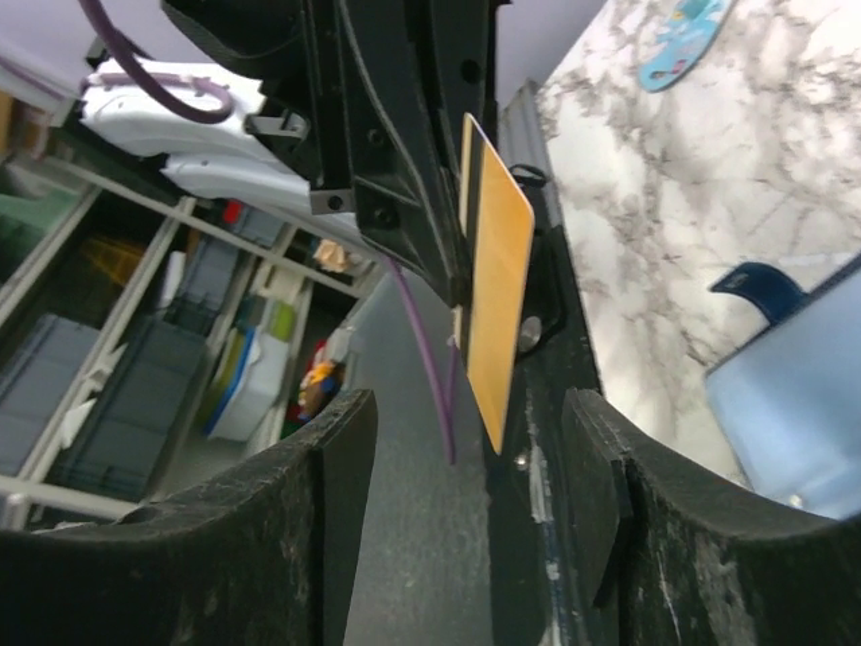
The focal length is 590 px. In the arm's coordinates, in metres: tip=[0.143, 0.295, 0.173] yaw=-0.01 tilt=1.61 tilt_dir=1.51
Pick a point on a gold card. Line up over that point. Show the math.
Gold card: at (495, 211)
Where the gripper would land: (823, 545)
Gap right in the image ~ 0.032 m, ignoring height (the point only appears left of the landing spot because of the viewpoint)
Gap up in the image ~ 0.032 m
Image right, in the arm's axes = (cos(yaw), sin(yaw)) = (cos(-0.01), sin(-0.01)) = (1.000, -0.010)
Image up, in the arm's axes = (-sin(yaw), cos(yaw)) = (0.010, 1.000)
Move = gap right * image right + gap up * image up = 0.032 * (1.000, -0.010) + 0.032 * (0.010, 1.000) = (0.032, 0.032) m
Target = tip + move = (0.143, 0.295) + (0.032, 0.032) = (0.175, 0.327) m
Distance to move = sqrt(0.032**2 + 0.032**2) = 0.045 m
Already lined up (within 0.02 m)? 0.045 >= 0.02, so no
